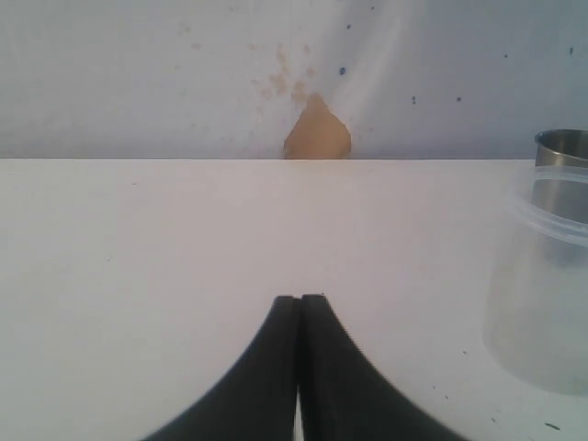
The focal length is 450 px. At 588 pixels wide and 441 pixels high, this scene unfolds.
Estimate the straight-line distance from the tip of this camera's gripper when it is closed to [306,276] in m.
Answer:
0.320

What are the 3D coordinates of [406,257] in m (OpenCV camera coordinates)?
(0.117, 0.059, 0.465)

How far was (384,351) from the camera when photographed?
0.357m

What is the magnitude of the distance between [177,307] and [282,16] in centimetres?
39.6

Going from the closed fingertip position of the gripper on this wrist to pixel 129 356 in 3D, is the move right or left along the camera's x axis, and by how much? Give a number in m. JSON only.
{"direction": "left", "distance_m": 0.130}

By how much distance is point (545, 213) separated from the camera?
0.977 feet

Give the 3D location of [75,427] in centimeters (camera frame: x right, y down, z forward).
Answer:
(-14.8, 15.6, 31.3)

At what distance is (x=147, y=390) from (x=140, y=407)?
0.014 m

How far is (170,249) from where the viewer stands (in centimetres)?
47.8

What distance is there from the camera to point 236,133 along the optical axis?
0.698 metres

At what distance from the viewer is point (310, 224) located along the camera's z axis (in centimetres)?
52.2

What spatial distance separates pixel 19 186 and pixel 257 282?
0.385 metres

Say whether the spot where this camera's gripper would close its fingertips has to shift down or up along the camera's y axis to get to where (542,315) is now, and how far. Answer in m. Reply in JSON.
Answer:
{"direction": "down", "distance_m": 0.050}

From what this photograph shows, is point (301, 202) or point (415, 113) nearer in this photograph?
point (301, 202)

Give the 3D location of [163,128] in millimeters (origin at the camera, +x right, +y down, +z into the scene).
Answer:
(-196, -110, 692)

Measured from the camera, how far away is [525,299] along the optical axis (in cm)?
32.9

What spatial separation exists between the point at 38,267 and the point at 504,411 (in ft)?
1.411

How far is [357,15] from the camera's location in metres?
0.595

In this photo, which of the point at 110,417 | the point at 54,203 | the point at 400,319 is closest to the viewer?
the point at 110,417

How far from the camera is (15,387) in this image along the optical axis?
1.116 feet

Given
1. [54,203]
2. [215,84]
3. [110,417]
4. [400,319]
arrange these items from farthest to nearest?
[215,84], [54,203], [400,319], [110,417]

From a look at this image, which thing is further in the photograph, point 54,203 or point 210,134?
point 210,134

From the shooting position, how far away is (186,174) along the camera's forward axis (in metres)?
0.644

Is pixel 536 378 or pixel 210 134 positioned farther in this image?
pixel 210 134

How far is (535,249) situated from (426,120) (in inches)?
16.28

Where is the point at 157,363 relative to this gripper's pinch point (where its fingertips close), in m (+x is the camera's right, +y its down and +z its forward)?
(-0.106, 0.094, 0.233)

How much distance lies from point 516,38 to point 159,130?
522mm
